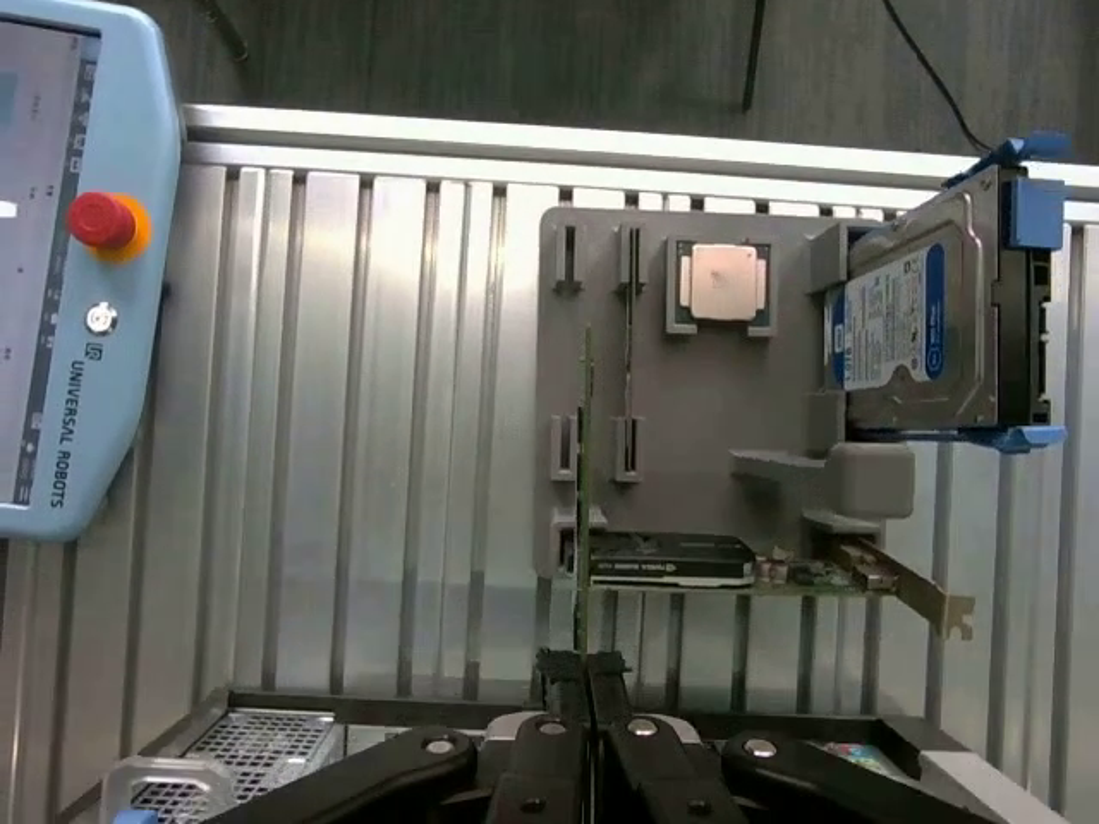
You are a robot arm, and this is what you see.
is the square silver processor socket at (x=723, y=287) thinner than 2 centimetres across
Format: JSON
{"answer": false}
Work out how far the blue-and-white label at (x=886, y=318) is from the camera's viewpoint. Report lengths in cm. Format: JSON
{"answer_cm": 32.6}
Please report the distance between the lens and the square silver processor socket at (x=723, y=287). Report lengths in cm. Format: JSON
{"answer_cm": 38.5}
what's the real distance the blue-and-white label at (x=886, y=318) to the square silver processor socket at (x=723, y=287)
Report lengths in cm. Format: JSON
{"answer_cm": 9.1}
